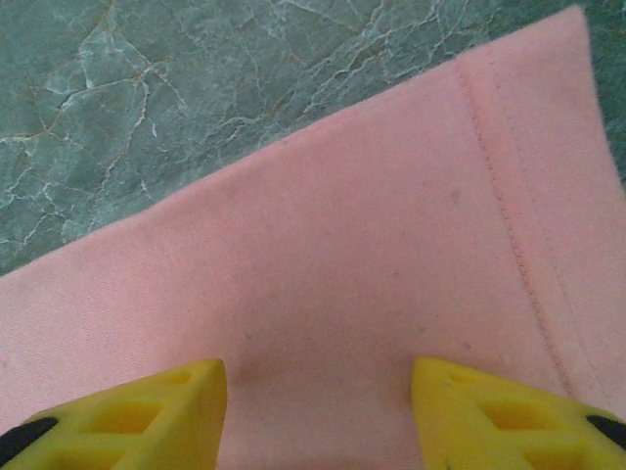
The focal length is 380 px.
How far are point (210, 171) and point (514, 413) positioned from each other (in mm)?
83

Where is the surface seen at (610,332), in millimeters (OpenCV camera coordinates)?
(68, 23, 87)

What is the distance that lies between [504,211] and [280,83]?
2.33 inches

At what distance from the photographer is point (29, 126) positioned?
0.321ft

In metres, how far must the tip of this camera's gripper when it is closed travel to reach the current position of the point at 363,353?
0.012

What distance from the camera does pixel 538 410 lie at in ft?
0.220

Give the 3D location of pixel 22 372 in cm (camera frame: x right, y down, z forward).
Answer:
(-8.4, 4.0, 10.8)

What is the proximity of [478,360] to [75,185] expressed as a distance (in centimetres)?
11.0

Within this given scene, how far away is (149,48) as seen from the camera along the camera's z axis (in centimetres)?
9.2

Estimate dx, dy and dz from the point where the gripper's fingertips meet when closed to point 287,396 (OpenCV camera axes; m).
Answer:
(-0.008, 0.007, 0.005)

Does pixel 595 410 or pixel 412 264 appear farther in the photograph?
pixel 412 264

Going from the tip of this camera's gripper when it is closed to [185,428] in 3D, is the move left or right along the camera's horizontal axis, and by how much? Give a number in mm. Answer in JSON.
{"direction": "left", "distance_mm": 24}

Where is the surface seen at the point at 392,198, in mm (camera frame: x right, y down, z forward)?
(18, -8, 89)

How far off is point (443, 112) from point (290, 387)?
0.076 meters

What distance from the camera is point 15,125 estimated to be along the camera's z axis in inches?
3.87

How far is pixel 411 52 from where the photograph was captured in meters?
0.085

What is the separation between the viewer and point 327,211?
0.091 metres

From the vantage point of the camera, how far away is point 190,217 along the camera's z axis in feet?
0.314

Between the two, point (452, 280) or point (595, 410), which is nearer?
point (595, 410)

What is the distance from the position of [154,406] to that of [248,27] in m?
0.083

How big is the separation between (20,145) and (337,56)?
85 mm

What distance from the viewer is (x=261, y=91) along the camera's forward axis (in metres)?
0.090

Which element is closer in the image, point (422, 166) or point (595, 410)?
point (595, 410)

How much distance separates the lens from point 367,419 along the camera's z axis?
97 mm

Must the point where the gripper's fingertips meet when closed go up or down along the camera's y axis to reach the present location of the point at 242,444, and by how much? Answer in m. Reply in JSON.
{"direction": "down", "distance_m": 0.022}
